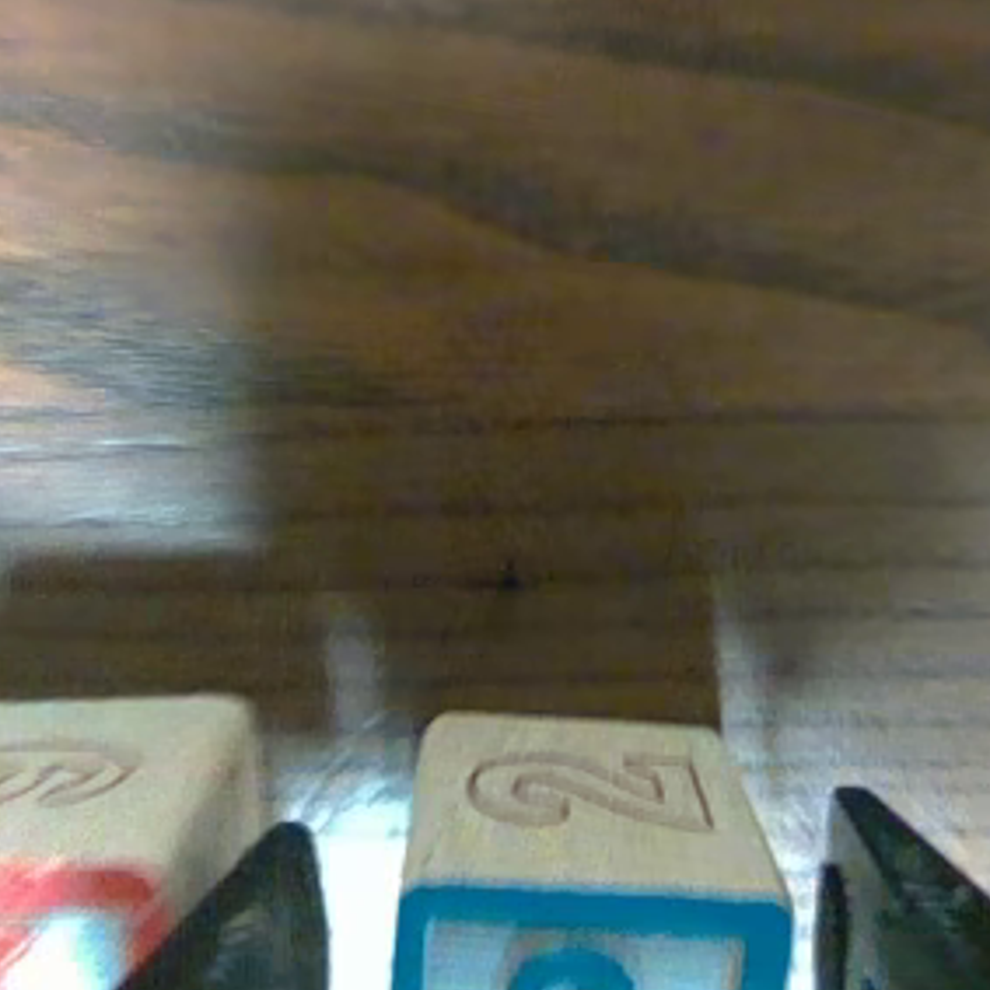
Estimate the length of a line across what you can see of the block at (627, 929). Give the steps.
Real size: about 2.9 cm
Opposite edges: (399, 919), (787, 937)
Size in the image = sqrt((787 - 399)^2 + (937 - 919)^2) = 388 px
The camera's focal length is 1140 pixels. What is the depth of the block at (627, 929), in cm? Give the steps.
Distance = focal length * real size / size in the image = 1140 * 2.9 / 388 = 8.5 cm
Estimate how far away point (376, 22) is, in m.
0.098
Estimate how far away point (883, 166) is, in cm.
10.2
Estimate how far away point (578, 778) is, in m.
0.099
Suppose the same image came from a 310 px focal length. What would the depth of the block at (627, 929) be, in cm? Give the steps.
Distance = focal length * real size / size in the image = 310 * 2.9 / 388 = 2.3 cm
